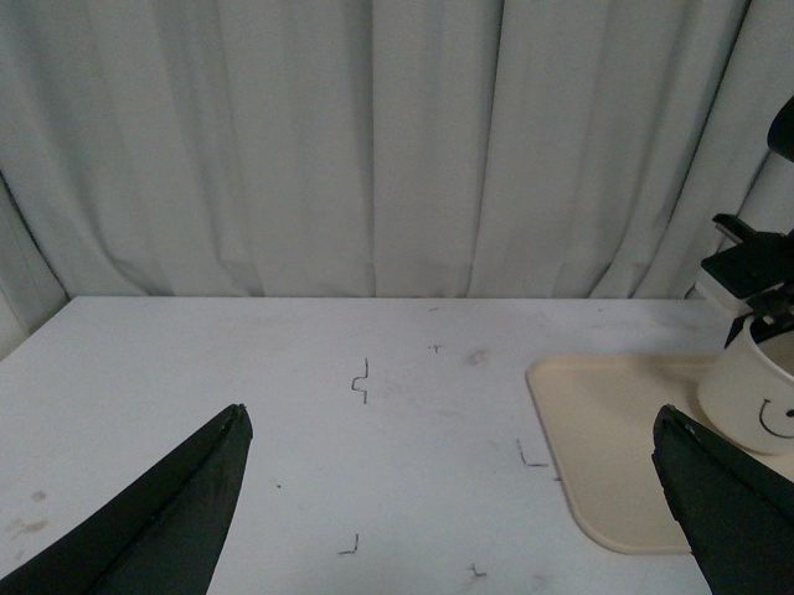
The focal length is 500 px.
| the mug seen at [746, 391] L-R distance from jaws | right: 0.269 m |
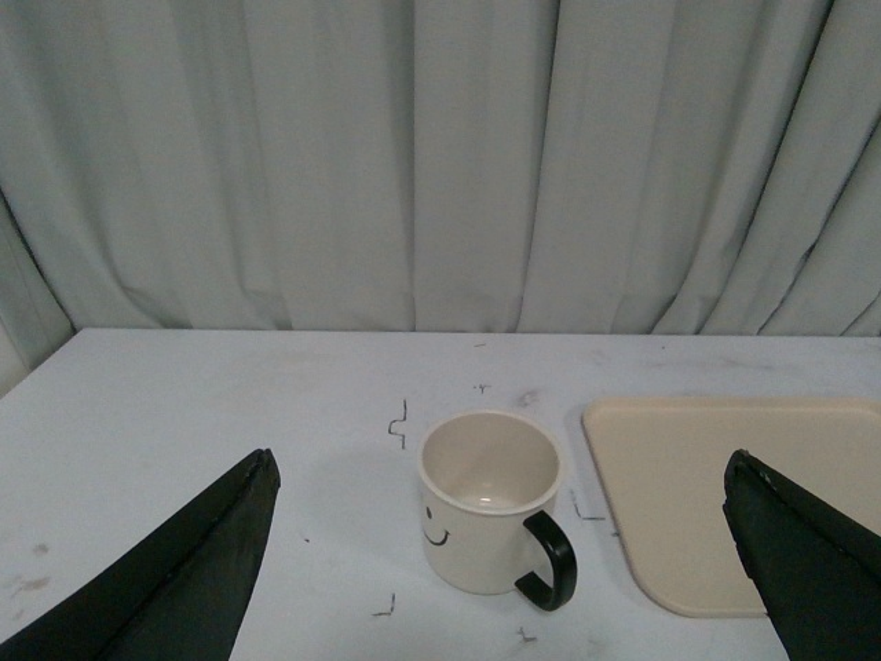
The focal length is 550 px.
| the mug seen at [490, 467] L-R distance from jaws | right: 0.030 m |
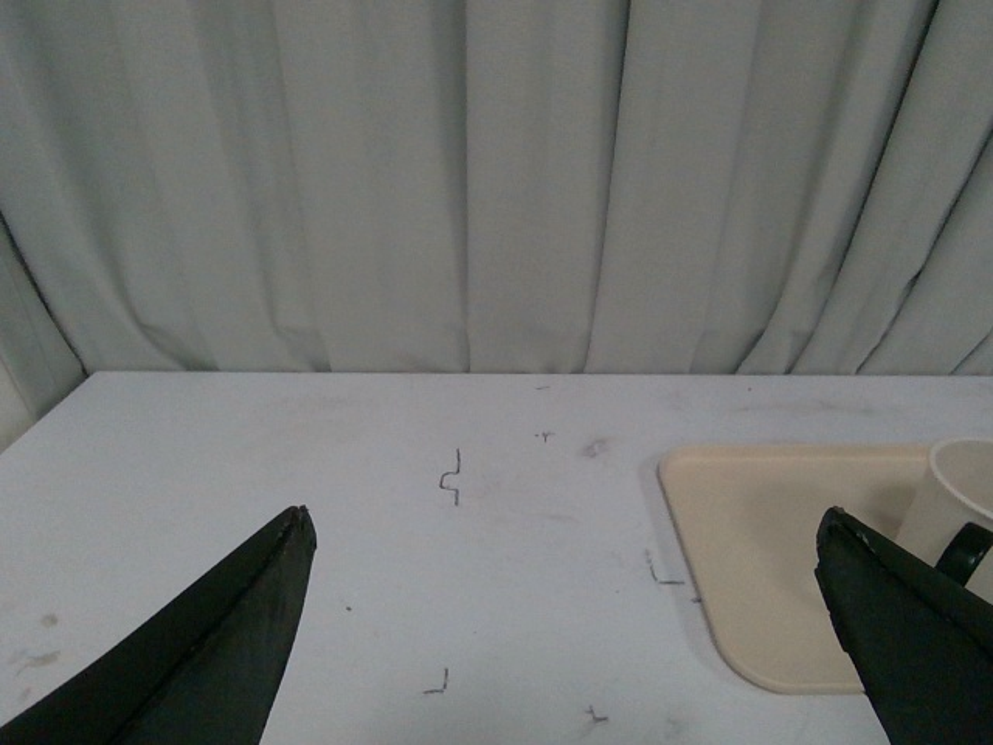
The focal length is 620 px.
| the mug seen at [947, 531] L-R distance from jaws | right: 0.261 m |
